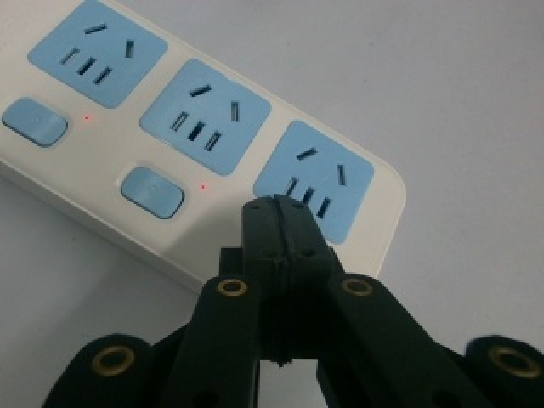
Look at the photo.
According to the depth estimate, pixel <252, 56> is 17.3 cm from the camera.
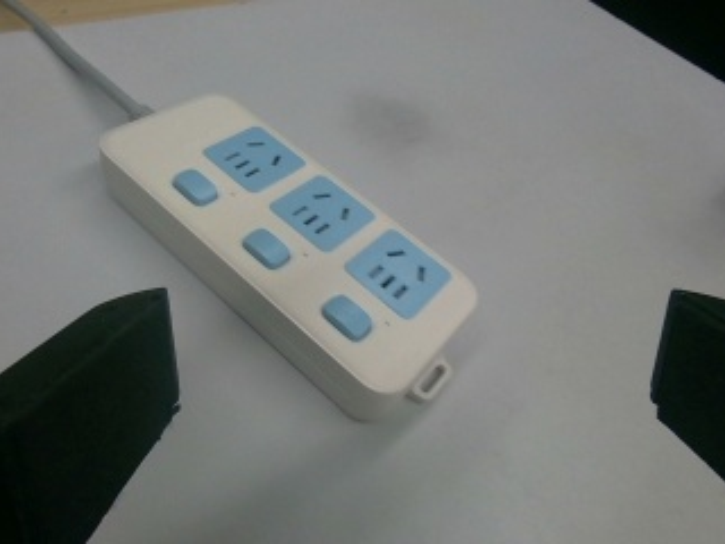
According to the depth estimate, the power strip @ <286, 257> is 19.2 cm from the camera.
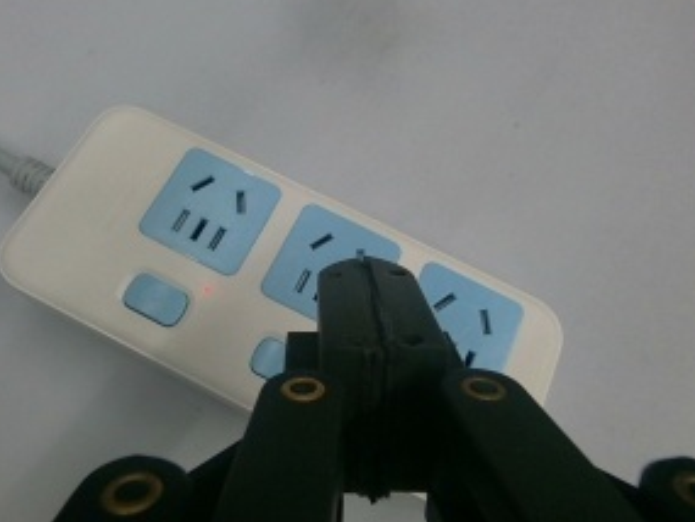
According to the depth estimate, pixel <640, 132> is 23.6 cm from the camera.
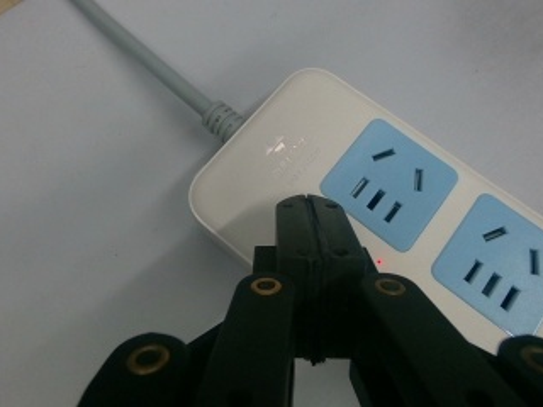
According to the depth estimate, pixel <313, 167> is 12.0 cm from the camera.
